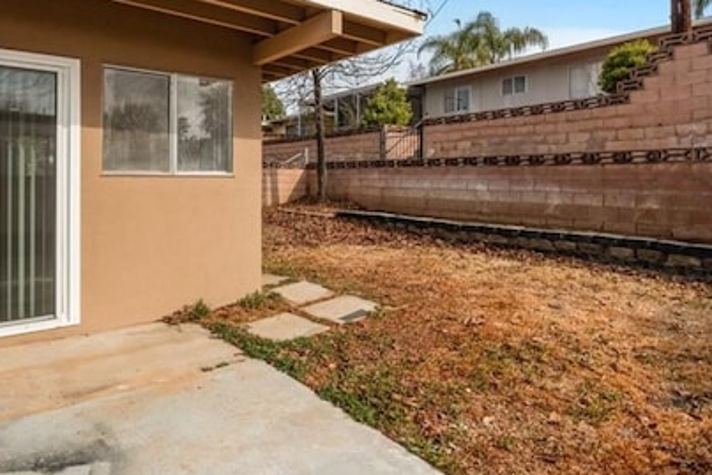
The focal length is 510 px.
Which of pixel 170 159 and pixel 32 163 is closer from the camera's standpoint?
pixel 32 163

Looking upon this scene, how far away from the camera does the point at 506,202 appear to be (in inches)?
351

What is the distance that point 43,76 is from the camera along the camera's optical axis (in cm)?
345

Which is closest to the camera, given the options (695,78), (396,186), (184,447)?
(184,447)

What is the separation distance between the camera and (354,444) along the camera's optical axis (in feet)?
8.30

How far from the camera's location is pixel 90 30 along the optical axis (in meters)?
3.60

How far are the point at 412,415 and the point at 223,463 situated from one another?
102 centimetres

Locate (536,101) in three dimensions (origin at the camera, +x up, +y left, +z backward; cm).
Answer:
(413, -530, -1590)

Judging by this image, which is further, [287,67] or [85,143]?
[287,67]

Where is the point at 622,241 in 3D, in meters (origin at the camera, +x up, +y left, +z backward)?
(-0.01, -3.33, -7.04)

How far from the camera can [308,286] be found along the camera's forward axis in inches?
219

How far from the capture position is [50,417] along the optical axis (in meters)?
2.55

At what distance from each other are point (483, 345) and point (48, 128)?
3558 millimetres

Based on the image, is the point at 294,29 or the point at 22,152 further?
the point at 294,29

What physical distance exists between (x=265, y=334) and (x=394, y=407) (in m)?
1.45

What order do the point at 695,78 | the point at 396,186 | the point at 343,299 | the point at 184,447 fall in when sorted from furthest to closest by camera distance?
the point at 396,186 → the point at 695,78 → the point at 343,299 → the point at 184,447

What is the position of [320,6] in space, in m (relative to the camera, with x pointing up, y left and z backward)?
(1.77, 0.28, -3.77)

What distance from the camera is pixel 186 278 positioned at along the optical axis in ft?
14.4

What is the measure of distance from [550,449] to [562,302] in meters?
2.87

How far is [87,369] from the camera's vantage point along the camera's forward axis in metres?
3.18

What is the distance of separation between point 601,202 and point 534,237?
100cm

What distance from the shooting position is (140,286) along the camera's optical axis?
13.4 feet

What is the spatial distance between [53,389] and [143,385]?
511mm
